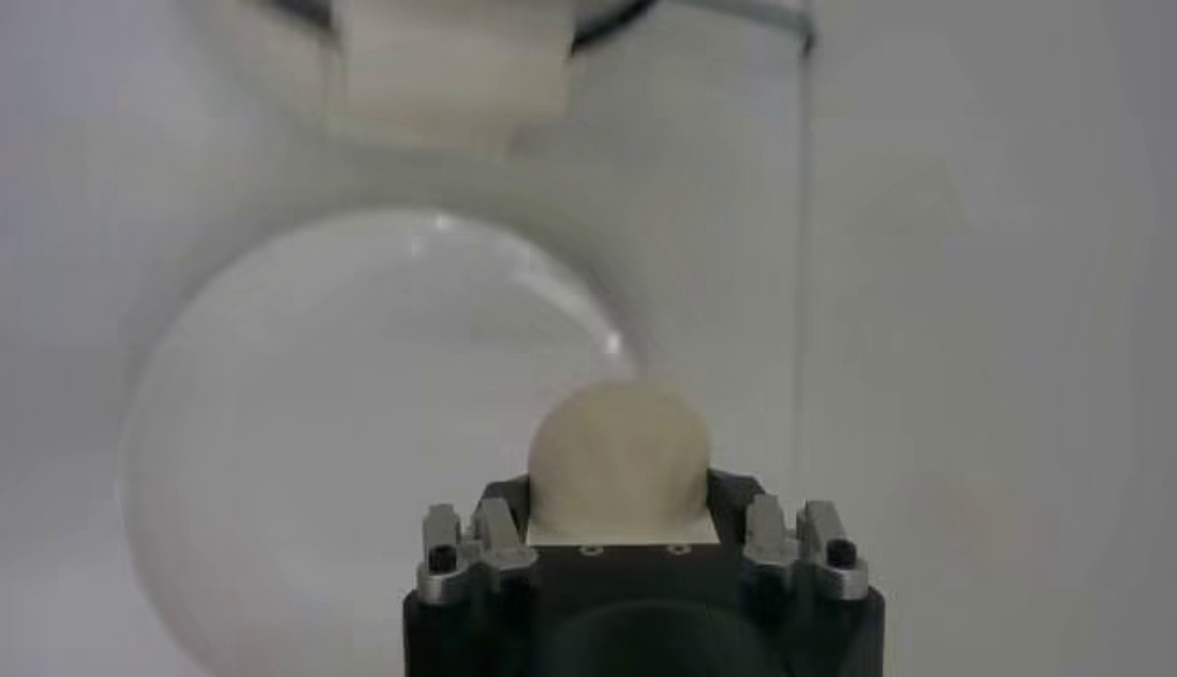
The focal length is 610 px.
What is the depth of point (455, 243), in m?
0.391
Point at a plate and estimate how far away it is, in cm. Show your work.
Position in the image: (333, 442)
Edge pixels: (182, 641), (492, 226)
Size in the image = √((492 - 182)² + (641 - 226)²) = 518 px
True size ≈ 30.6 cm
Distance from the camera = focal length × true size / size in the image = 610 × 30.6 / 518 = 36.0 cm
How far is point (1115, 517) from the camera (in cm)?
68.4
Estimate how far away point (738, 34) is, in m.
0.505
